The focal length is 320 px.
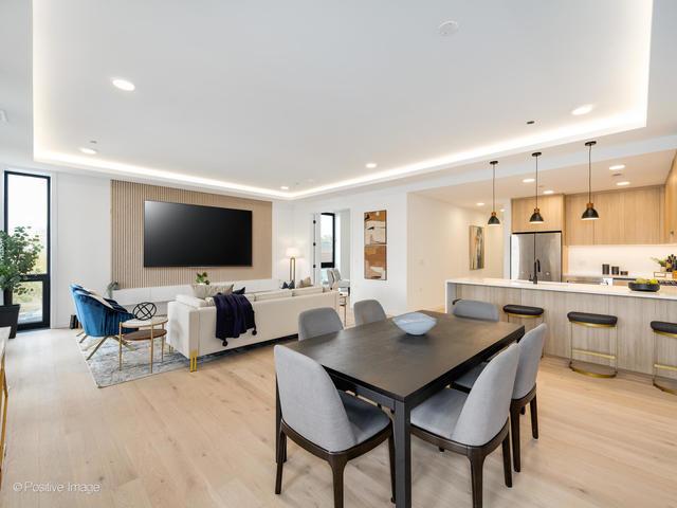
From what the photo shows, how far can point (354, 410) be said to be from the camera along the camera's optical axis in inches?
69.3

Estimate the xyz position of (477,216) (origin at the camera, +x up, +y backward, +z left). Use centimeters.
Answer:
(105, -886, -389)

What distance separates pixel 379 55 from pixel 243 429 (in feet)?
10.1

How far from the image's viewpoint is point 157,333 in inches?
148

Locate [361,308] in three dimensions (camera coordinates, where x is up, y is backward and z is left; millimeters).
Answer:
(-515, -2994, -215)

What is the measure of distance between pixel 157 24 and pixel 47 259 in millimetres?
5159

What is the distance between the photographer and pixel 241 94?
3059 millimetres

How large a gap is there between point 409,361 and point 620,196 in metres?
6.29

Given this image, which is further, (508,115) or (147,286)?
(147,286)

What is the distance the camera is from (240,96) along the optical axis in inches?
122

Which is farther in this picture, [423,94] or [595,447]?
[423,94]

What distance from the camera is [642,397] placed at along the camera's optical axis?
2920 mm

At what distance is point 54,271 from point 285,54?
18.3 ft

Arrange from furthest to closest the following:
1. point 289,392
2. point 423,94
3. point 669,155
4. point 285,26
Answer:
point 669,155
point 423,94
point 285,26
point 289,392

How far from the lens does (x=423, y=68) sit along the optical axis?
260cm

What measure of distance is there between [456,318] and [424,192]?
392cm

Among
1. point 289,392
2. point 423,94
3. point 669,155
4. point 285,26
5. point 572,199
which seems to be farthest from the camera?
point 572,199

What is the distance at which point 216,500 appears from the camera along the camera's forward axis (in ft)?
5.73

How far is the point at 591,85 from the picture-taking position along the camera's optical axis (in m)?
2.84

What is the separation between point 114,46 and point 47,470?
2897mm

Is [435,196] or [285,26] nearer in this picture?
[285,26]

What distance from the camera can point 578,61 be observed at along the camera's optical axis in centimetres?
249

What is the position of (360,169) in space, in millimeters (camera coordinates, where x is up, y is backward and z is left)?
(1550, -5832, -400)
